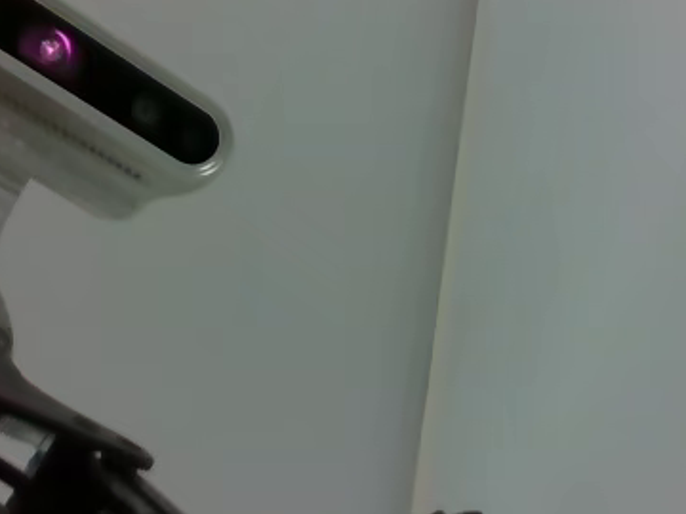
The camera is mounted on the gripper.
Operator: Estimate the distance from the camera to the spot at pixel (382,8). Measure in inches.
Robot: 31.8 inches
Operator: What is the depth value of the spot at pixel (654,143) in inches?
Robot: 25.4 inches
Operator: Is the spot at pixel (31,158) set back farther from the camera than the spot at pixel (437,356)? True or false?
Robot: false
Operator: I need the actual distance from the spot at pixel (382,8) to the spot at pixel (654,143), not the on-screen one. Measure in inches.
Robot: 9.6 inches
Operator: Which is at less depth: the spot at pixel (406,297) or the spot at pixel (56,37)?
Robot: the spot at pixel (56,37)
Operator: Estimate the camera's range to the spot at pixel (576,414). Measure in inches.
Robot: 26.1 inches
